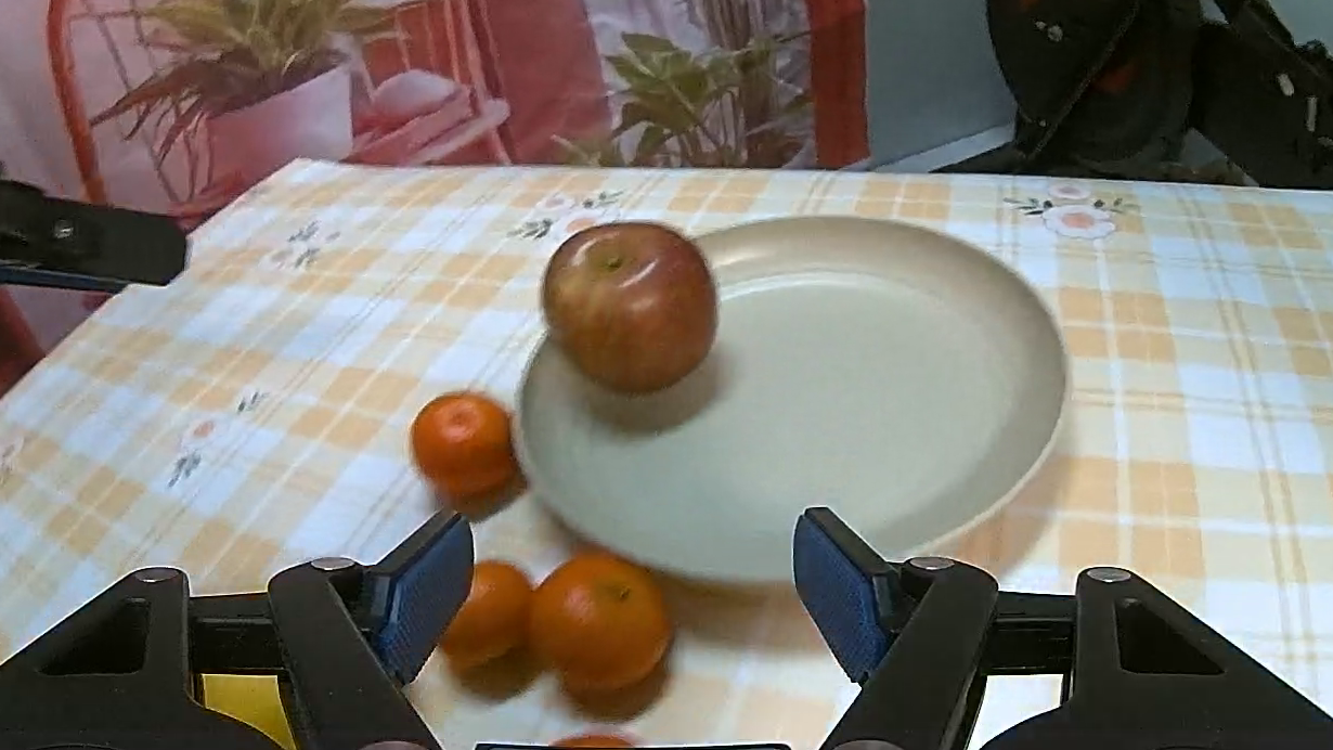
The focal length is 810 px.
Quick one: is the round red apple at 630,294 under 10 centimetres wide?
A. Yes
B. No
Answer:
A
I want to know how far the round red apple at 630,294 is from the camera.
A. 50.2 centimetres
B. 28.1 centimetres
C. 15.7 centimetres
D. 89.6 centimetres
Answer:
B
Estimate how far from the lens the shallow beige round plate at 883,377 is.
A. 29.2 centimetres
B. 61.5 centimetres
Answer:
A
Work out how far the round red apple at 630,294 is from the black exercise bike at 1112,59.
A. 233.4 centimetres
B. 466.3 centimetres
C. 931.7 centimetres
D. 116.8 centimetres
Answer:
D
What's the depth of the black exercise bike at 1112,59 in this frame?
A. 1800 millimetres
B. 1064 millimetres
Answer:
B
